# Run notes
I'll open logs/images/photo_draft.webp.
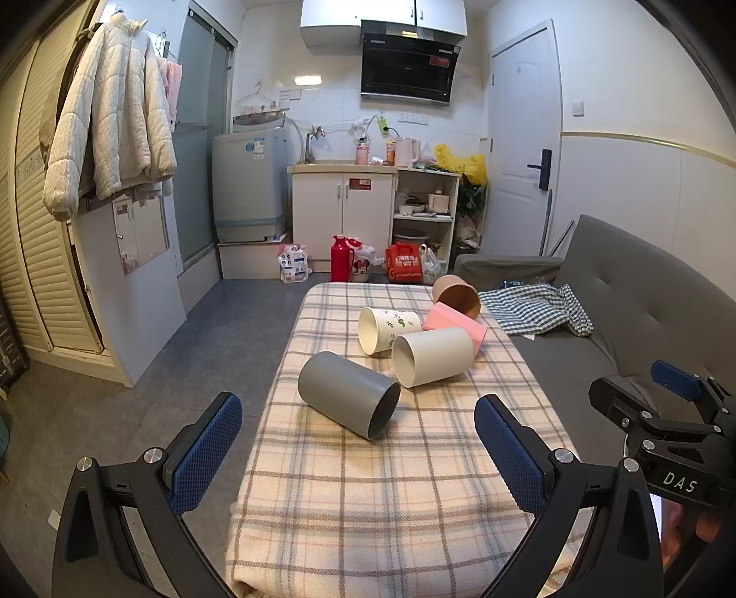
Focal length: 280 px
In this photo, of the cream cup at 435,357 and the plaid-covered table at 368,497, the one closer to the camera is the plaid-covered table.
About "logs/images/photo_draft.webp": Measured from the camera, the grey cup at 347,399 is 27.9 cm away.
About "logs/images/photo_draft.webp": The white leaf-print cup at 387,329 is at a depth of 40.7 cm.
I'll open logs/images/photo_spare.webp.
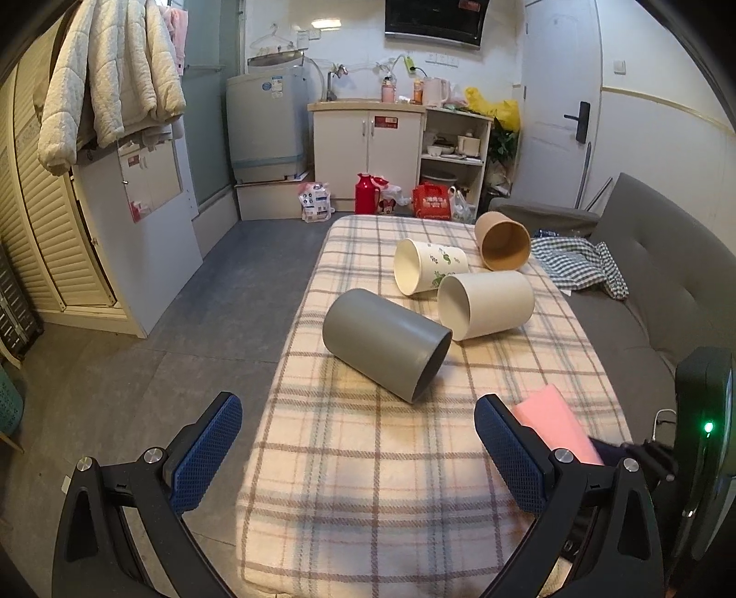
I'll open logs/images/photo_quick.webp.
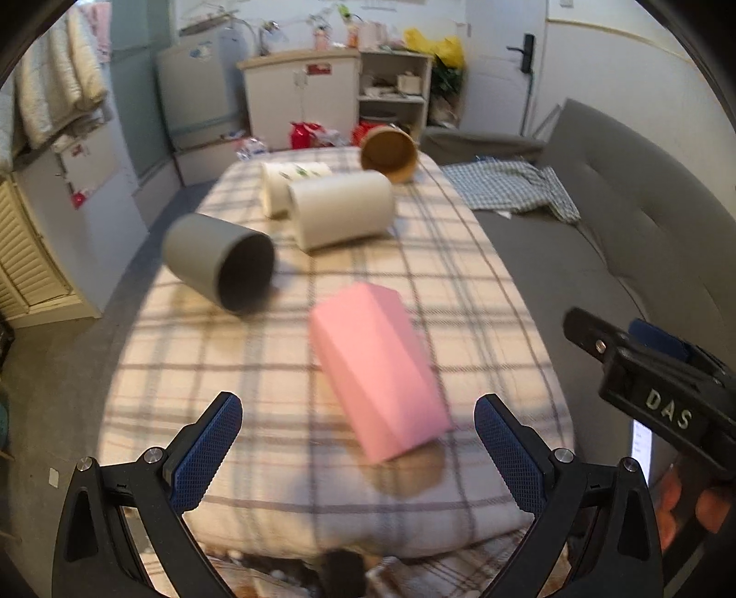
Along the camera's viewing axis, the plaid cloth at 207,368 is 20.1 cm out.
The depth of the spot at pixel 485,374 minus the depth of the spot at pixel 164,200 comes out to -121.3 cm.
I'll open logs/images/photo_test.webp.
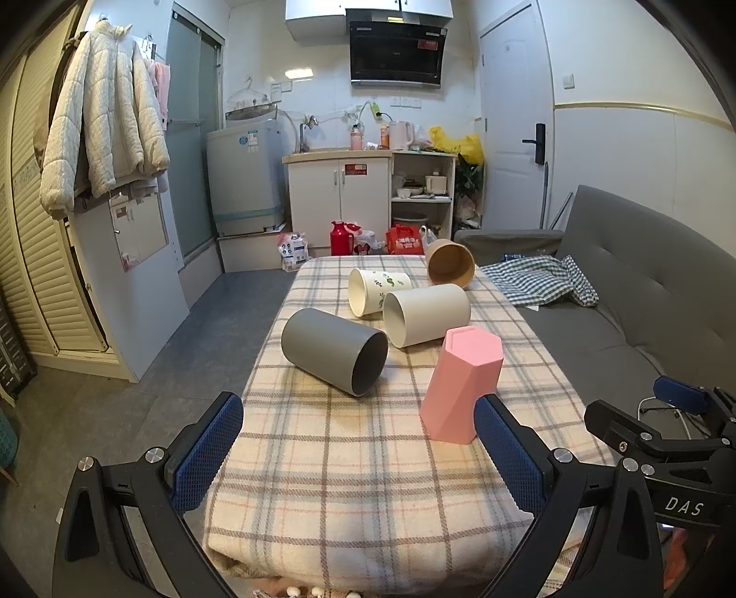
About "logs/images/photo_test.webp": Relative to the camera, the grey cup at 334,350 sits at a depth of 26.8 cm.
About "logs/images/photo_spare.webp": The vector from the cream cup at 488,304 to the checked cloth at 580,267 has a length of 80.6 cm.
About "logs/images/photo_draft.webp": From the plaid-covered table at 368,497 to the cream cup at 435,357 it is 18.9 cm.
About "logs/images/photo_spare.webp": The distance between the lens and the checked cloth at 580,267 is 74.1 cm.
